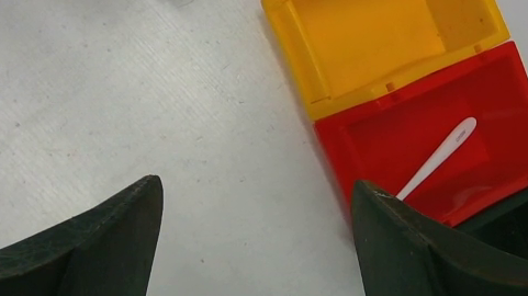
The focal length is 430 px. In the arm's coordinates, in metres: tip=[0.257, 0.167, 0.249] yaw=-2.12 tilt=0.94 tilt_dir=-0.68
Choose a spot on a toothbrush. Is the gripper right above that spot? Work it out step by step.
Toothbrush: pixel (459, 135)
Where the gripper would land: (210, 172)
Gap right in the picture ≈ 0.240 m
Gap up in the picture ≈ 0.037 m
Picture right, in the arm's axes = (cos(yaw), sin(yaw)) = (cos(-2.12), sin(-2.12)) = (-0.522, -0.853)
Picture up, in the arm's axes = (-sin(yaw), cos(yaw)) = (0.853, -0.522)
Move = gap right × picture right + gap up × picture up = 0.240 × (-0.522, -0.853) + 0.037 × (0.853, -0.522) = (-0.094, -0.224) m
New position = tip + move = (0.257, 0.167) + (-0.094, -0.224) = (0.163, -0.057) m
Length of the move = √((-0.094)² + (-0.224)²) = 0.243 m
Lined up (within 0.02 m)? 0.243 ≥ 0.02, so no
